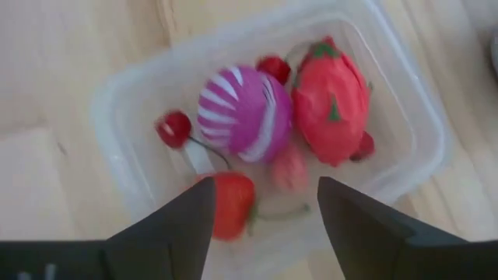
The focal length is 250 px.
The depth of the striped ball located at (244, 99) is 14cm.
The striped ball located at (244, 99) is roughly 6cm across.
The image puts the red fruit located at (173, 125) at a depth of 16cm.
